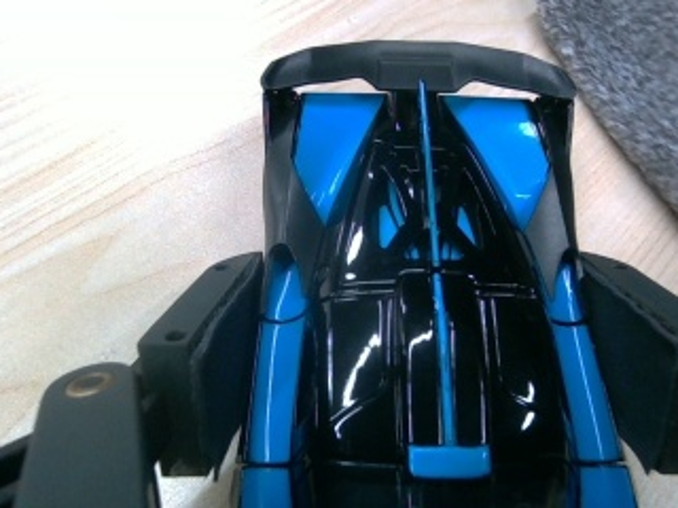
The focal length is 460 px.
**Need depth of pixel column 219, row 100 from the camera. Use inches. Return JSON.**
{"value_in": 5.6}

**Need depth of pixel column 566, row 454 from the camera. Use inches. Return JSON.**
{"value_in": 2.7}

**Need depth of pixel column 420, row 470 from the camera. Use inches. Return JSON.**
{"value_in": 2.5}

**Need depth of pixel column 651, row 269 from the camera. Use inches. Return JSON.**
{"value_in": 4.5}

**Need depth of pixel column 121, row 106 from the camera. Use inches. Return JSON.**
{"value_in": 5.5}

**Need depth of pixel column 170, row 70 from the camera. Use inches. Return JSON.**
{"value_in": 5.8}

